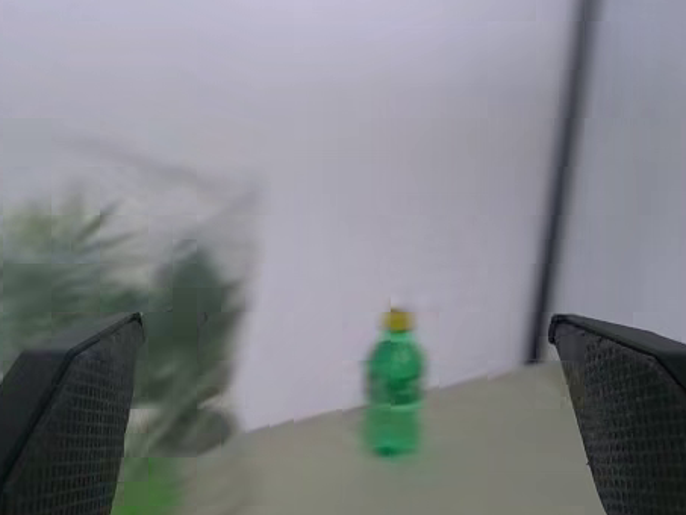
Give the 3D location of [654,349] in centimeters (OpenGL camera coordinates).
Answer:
(4.2, -1.2, -8.3)

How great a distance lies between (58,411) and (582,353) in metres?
0.08

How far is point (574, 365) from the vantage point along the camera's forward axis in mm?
102

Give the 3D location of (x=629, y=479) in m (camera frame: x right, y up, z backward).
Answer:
(0.039, -0.031, -0.084)

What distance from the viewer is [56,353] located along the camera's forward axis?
7.4cm

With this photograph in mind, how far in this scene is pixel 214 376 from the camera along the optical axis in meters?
0.51

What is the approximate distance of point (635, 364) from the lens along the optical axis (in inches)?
3.31

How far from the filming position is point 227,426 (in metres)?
0.54

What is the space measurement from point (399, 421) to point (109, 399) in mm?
575

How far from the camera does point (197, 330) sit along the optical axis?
47.0cm

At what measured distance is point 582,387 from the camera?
9.9cm

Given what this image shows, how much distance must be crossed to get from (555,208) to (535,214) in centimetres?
3.8

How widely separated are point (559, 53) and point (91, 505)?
902mm

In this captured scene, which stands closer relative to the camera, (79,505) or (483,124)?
(79,505)

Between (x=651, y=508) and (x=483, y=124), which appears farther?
(x=483, y=124)

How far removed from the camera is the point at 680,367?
79 millimetres

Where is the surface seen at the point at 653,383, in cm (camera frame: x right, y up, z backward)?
(4.0, -1.6, -8.0)

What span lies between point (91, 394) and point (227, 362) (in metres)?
0.46

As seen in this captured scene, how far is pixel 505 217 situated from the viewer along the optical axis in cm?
87.3
